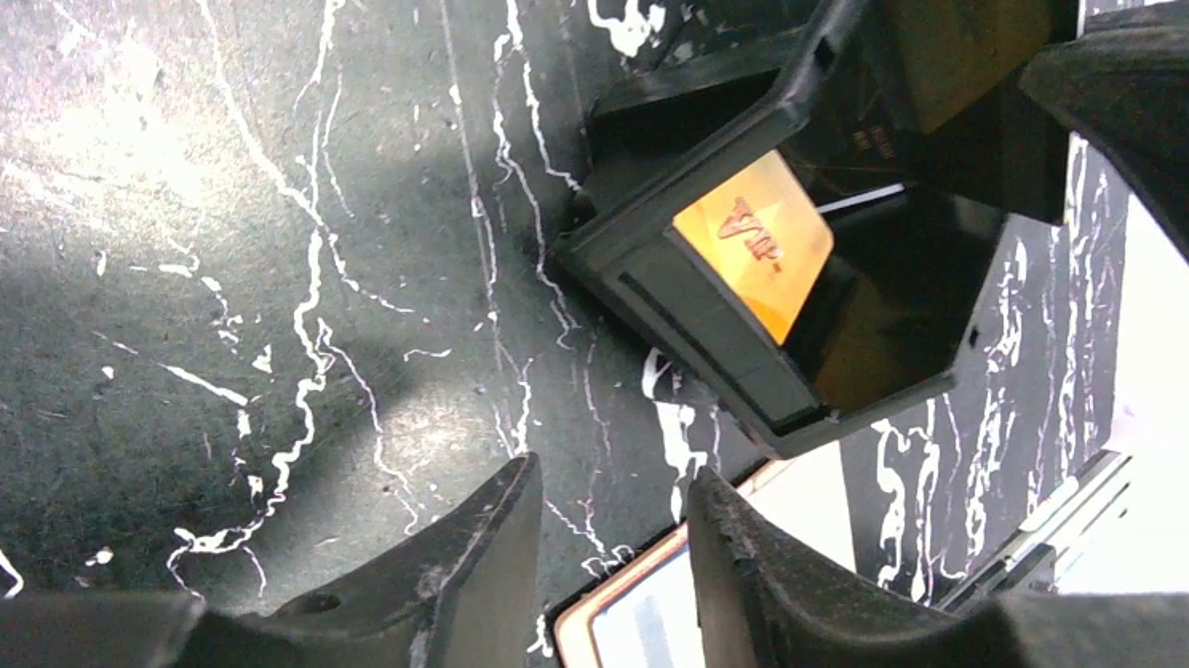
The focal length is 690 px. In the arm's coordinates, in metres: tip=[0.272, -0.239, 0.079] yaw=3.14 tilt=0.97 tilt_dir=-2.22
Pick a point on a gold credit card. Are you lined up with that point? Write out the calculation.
Gold credit card: at (758, 230)
Spot straight below the gripper: (464, 426)
Error right in the image ≈ 0.093 m
Error up in the image ≈ 0.057 m
Image right, in the arm's axes = (cos(yaw), sin(yaw)) = (cos(3.14), sin(3.14)) = (-1.000, 0.002)
Image up, in the arm's axes = (-sin(yaw), cos(yaw)) = (-0.002, -1.000)
Move = error right × image right + error up × image up = 0.093 × (-1.000, 0.002) + 0.057 × (-0.002, -1.000) = (-0.093, -0.057) m
Target = tip + move = (0.272, -0.239) + (-0.093, -0.057) = (0.179, -0.296) m
Length of the move = √((-0.093)² + (-0.057)²) = 0.109 m
Lined up (within 0.02 m)? 0.109 ≥ 0.02, so no
